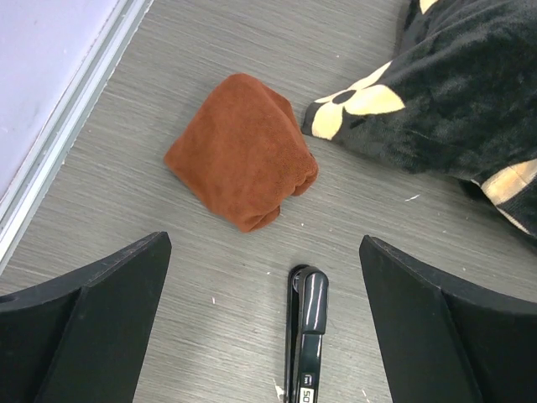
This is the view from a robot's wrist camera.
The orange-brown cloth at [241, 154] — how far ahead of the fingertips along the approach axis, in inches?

About 7.0 in, forward only.

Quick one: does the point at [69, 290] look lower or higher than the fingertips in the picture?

In the picture, the point at [69, 290] appears lower than the fingertips.

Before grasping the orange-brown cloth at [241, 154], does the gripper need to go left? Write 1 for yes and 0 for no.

1

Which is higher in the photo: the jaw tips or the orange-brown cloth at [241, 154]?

In the photo, the orange-brown cloth at [241, 154] appears higher than the jaw tips.

